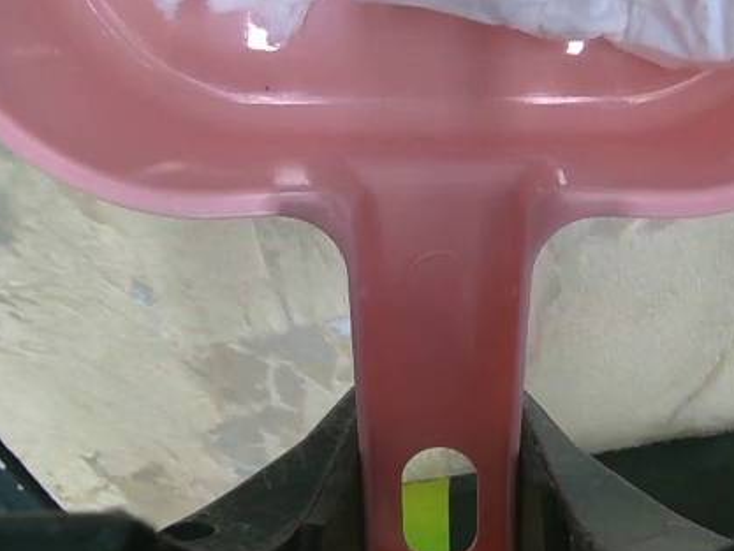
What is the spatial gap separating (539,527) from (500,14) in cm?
7.9

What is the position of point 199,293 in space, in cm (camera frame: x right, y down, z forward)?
(-4.4, 0.5, 19.1)

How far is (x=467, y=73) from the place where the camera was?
0.381ft

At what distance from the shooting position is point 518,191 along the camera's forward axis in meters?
0.096

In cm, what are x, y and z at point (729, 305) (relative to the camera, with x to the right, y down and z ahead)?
(10.0, 0.8, 18.1)

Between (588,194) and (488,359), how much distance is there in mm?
28

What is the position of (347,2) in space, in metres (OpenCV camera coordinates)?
(-0.003, -0.045, 0.119)

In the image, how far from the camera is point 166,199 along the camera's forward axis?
97mm

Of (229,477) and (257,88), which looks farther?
(229,477)

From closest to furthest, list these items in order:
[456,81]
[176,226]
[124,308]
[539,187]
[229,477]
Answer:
[539,187]
[456,81]
[176,226]
[124,308]
[229,477]

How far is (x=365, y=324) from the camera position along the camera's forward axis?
0.102 meters

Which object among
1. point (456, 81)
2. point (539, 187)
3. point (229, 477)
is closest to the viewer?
point (539, 187)

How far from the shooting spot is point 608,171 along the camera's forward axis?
0.318ft

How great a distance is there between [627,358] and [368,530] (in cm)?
11.6

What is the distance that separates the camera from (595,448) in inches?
9.03

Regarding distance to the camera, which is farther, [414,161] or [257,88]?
[257,88]

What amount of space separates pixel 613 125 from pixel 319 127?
1.91 inches

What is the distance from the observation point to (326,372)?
210 millimetres

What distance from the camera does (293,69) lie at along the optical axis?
0.400 ft

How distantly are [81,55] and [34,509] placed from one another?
0.212m

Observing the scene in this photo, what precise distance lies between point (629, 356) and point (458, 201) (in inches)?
4.85

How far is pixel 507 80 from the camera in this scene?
11.6cm

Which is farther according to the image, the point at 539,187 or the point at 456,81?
the point at 456,81
